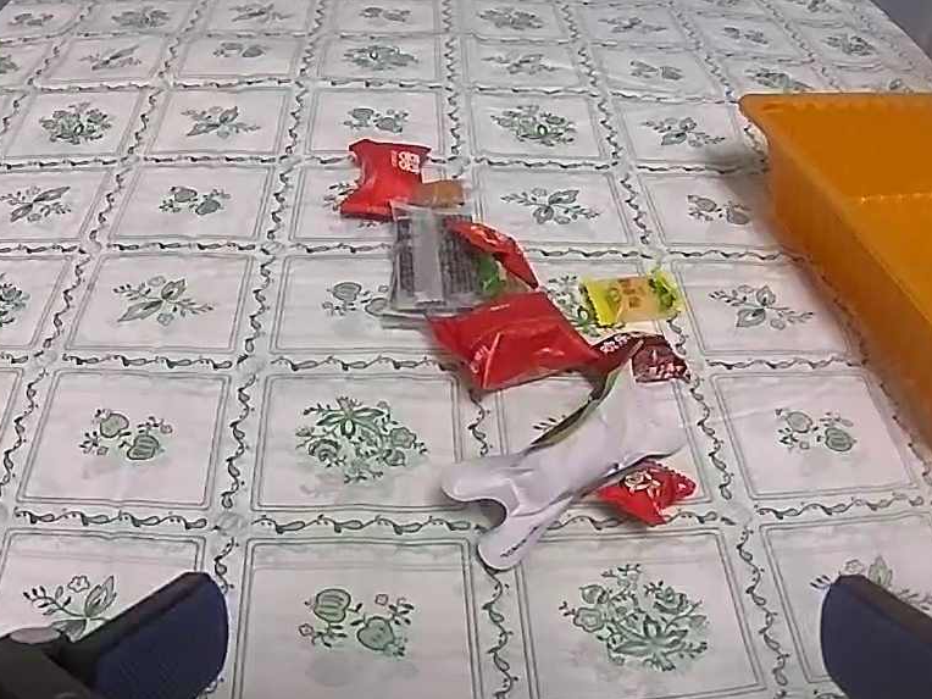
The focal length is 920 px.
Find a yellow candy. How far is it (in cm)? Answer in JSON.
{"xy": [626, 298], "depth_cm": 44.7}
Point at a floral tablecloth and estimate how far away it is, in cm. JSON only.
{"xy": [144, 298], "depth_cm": 42.7}
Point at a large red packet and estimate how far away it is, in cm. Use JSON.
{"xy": [512, 344], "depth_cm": 39.4}
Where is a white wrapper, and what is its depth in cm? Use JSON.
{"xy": [559, 469], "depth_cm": 35.2}
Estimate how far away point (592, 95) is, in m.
0.618
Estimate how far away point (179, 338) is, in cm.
41.0
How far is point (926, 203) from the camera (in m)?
0.568
